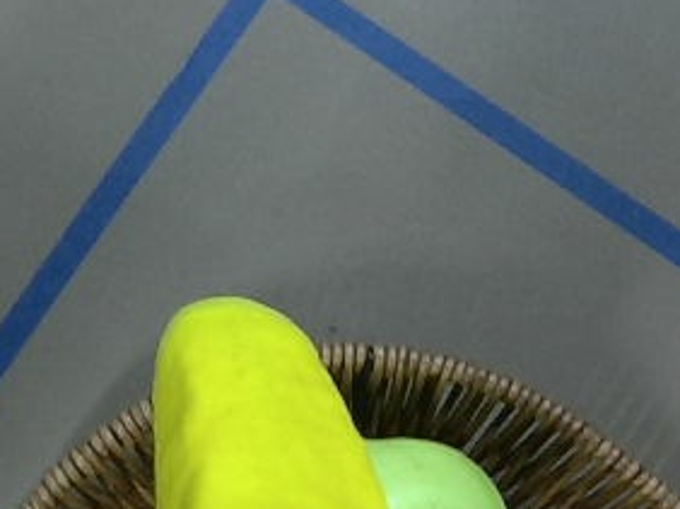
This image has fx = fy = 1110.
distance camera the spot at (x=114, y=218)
Around 34.2 cm.
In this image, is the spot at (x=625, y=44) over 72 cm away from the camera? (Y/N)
N.
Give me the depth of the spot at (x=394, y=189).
Around 35.3 cm.
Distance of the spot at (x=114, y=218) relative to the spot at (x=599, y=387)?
Around 15.9 cm.
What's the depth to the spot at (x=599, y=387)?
Around 35.8 cm.
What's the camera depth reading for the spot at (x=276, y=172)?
Around 34.9 cm.
